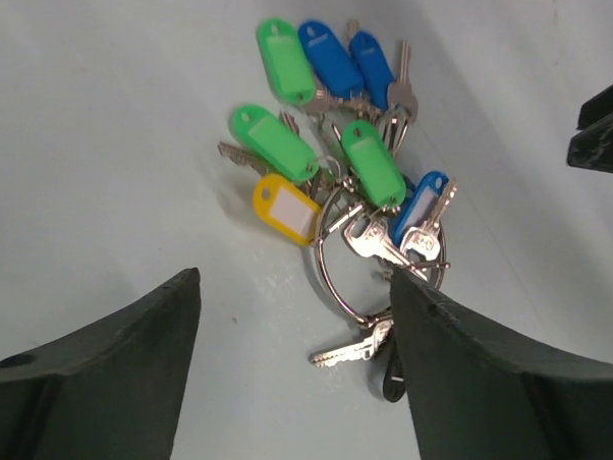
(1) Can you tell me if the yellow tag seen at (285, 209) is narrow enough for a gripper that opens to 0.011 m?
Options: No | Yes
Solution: No
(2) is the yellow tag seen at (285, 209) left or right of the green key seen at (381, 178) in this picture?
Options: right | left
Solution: left
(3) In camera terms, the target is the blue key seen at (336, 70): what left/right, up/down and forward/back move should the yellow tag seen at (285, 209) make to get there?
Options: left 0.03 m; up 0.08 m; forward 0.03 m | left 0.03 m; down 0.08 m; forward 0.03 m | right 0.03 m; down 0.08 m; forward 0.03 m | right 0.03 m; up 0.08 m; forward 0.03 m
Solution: right 0.03 m; up 0.08 m; forward 0.03 m
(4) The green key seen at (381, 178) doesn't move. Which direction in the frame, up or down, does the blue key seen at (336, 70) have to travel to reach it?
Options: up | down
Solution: down
